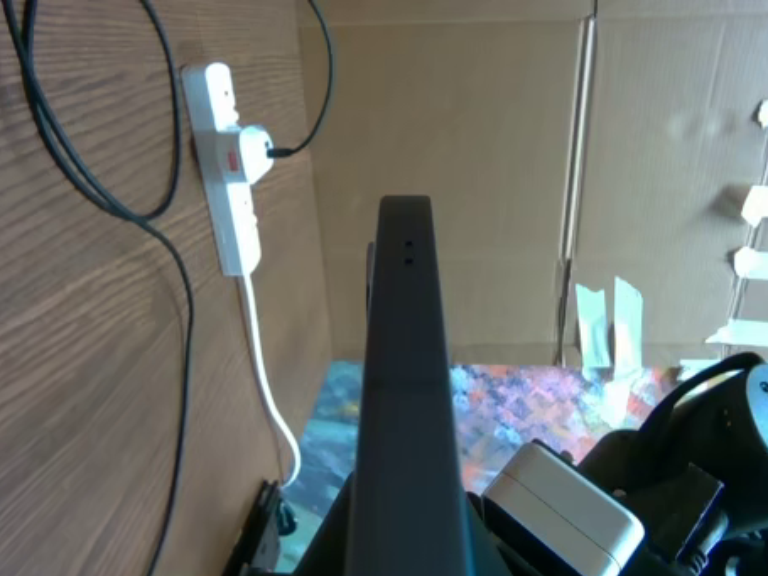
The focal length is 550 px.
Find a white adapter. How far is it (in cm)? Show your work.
Pixel: (233, 146)
Opposite edges: (216, 62), (258, 264)
Size in pixels = √((258 − 216)² + (264 − 62)²) = 206 px
Real size ≈ 20.4 cm
Distance from the camera = focal length × real size / size in pixels = 550 × 20.4 / 206 = 54.5 cm
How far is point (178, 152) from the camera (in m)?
0.484
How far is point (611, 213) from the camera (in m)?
0.938
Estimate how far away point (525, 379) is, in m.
1.100
